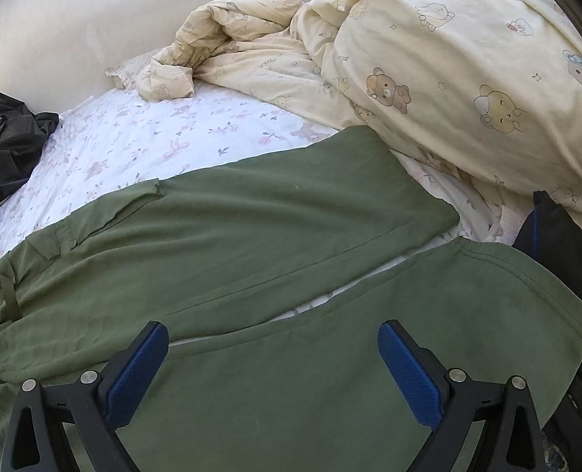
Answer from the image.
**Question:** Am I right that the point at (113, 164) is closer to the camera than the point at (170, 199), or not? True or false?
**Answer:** False.

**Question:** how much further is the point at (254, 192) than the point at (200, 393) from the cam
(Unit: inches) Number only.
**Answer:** 5.0

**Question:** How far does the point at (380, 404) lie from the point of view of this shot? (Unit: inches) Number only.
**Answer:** 6.4

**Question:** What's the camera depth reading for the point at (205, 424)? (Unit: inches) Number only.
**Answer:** 6.2

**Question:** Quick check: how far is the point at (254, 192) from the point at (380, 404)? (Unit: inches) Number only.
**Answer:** 10.3

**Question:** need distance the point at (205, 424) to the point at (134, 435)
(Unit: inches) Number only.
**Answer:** 3.1

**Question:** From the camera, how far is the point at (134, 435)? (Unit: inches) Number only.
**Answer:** 5.6

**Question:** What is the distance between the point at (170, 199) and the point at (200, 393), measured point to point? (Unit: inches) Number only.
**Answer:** 8.8

